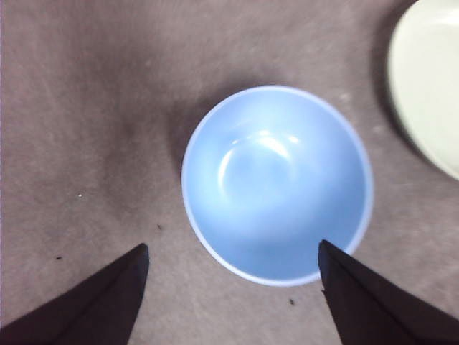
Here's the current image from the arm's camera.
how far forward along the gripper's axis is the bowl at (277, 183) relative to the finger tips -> 14.9 cm
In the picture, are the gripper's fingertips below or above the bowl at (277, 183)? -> below
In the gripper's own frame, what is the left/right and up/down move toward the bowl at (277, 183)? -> right 3.5 cm, down 3.4 cm
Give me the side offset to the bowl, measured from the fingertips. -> right 3.5 cm
